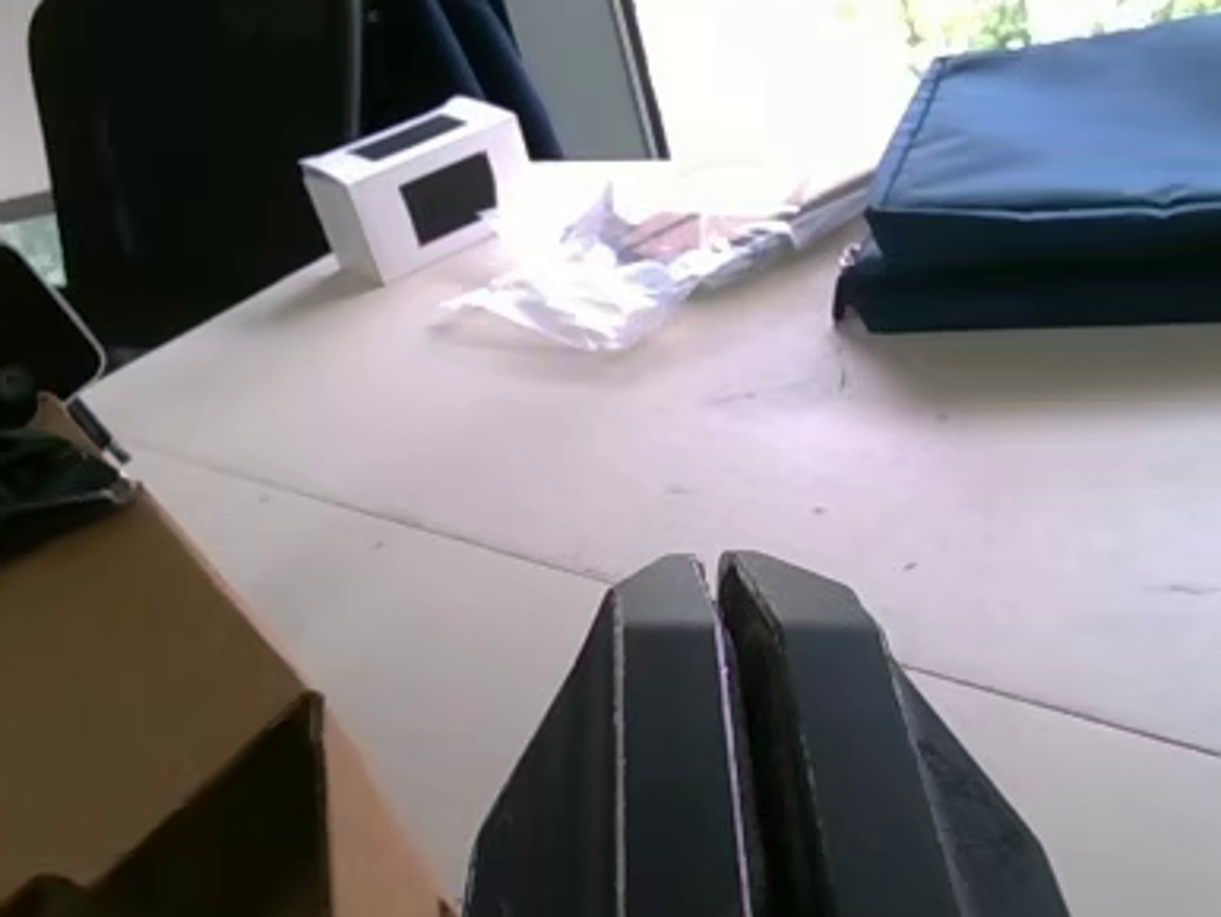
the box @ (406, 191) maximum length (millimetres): 132
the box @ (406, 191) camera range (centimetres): 73
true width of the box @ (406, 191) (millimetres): 82
